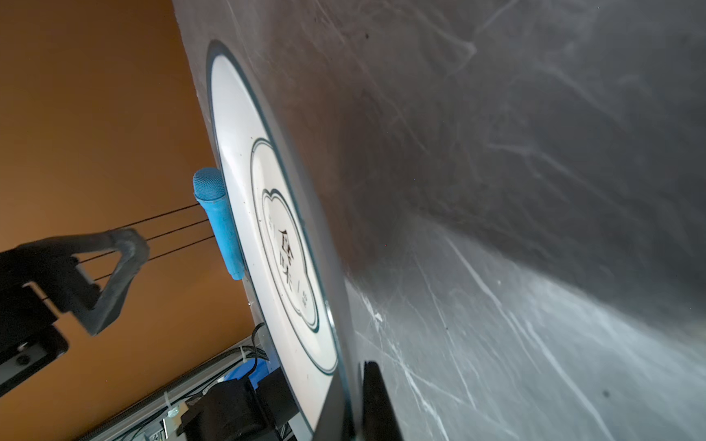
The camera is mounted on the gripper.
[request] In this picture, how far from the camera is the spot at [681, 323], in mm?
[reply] Roughly 68 mm.
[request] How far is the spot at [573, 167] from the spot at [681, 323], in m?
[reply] About 0.044 m.
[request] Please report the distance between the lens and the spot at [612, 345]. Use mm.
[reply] I'd say 81 mm.
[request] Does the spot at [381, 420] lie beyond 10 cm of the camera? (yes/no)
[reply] no
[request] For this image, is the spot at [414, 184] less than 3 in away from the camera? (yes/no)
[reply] no
